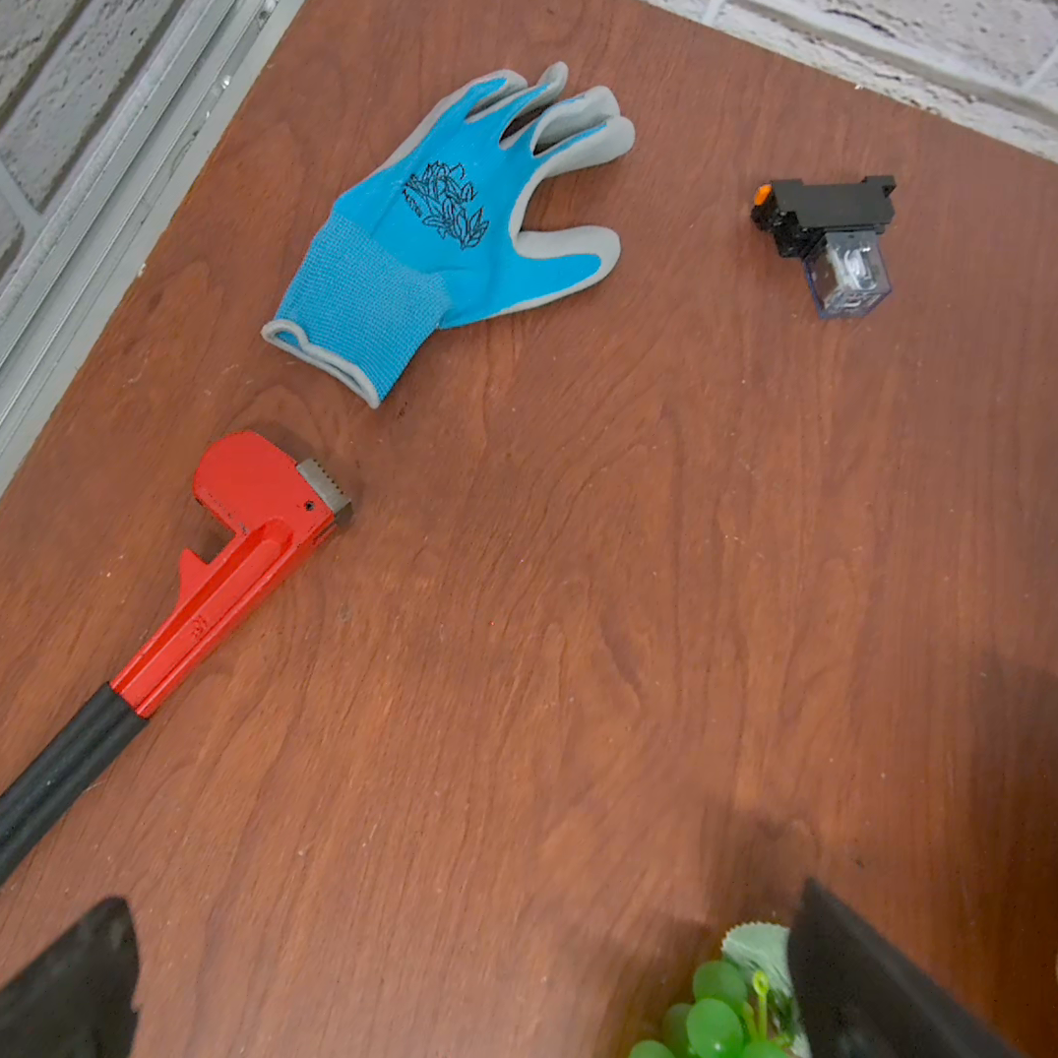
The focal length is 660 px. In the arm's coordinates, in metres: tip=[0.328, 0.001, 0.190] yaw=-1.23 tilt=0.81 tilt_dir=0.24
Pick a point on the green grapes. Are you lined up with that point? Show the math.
Green grapes: pixel (715, 1056)
Spot straight below the gripper: (422, 828)
Error right in the image ≈ 0.100 m
Error up in the image ≈ -0.067 m
Image right, in the arm's axes = (cos(yaw), sin(yaw)) = (cos(-1.23), sin(-1.23)) = (0.334, -0.942)
Image up, in the arm's axes = (-sin(yaw), cos(yaw)) = (0.942, 0.334)
Move = error right * image right + error up * image up = 0.100 * (0.334, -0.942) + (-0.067) * (0.942, 0.334) = (-0.030, -0.117) m
Goal = tip + move = (0.328, 0.001) + (-0.030, -0.117) = (0.298, -0.116) m
Length of the move = sqrt((-0.030)^2 + (-0.117)^2) = 0.121 m
Lined up (within 0.02 m)? 0.121 >= 0.02, so no
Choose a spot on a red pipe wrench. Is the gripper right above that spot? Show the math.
Red pipe wrench: pixel (234, 567)
Spot straight below the gripper: (422, 828)
Error right in the image ≈ -0.081 m
Error up in the image ≈ 0.095 m
Image right, in the arm's axes = (cos(yaw), sin(yaw)) = (cos(-1.23), sin(-1.23)) = (0.334, -0.942)
Image up, in the arm's axes = (-sin(yaw), cos(yaw)) = (0.942, 0.334)
Move = error right * image right + error up * image up = -0.081 * (0.334, -0.942) + 0.095 * (0.942, 0.334) = (0.062, 0.108) m
Goal = tip + move = (0.328, 0.001) + (0.062, 0.108) = (0.390, 0.109) m
Length of the move = sqrt(0.062^2 + 0.108^2) = 0.125 m
Lined up (within 0.02 m)? 0.125 >= 0.02, so no
